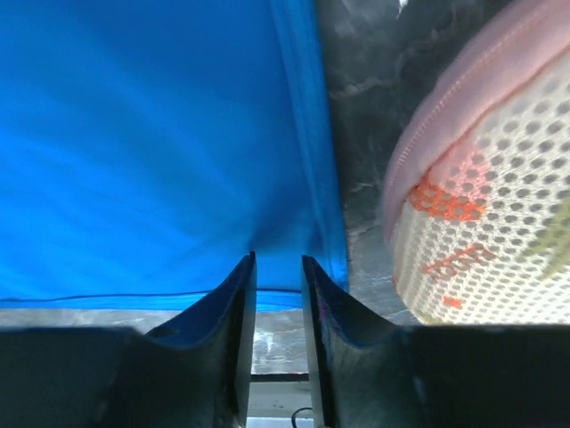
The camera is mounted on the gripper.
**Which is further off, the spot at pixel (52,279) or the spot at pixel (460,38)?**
The spot at pixel (52,279) is farther.

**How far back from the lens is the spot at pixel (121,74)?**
9.9 centimetres or so.

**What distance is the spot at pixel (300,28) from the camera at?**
Approximately 8.4 centimetres.

